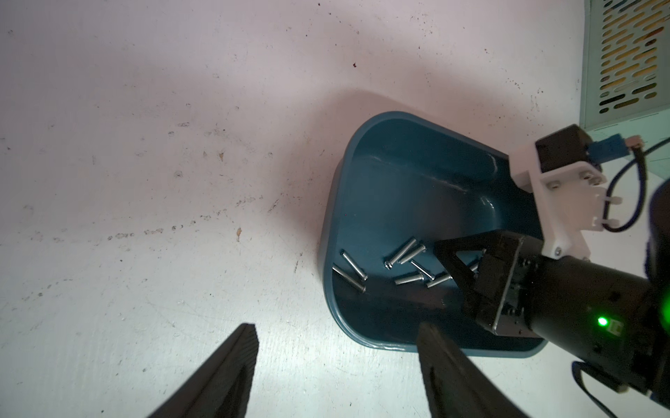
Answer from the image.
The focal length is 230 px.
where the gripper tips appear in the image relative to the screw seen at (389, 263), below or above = Below.
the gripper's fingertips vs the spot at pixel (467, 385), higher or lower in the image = Higher.
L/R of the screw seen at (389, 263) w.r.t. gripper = Right.
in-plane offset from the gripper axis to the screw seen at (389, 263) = 5.4 centimeters right, 6.7 centimeters down.
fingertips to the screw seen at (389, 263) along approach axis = 12.3 centimeters.
